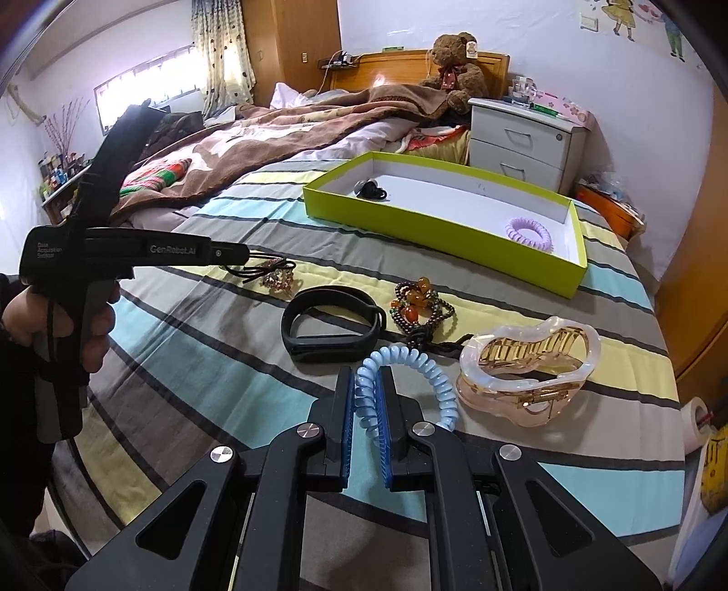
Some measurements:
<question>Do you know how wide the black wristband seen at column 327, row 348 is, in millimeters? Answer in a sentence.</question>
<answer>The estimated width of the black wristband seen at column 327, row 348 is 68 mm.</answer>
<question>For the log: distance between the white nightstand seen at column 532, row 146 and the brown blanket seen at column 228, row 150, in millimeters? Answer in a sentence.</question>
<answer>In the real scene, the white nightstand seen at column 532, row 146 and the brown blanket seen at column 228, row 150 are separated by 1012 mm, point to point.</answer>
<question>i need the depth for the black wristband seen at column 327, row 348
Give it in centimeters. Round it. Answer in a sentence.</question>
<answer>The camera sees the black wristband seen at column 327, row 348 at a depth of 16 cm.</answer>
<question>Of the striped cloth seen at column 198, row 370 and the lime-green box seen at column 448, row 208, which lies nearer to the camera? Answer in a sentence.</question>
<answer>Of the lime-green box seen at column 448, row 208 and the striped cloth seen at column 198, row 370, the one nearer the lens is the striped cloth.</answer>
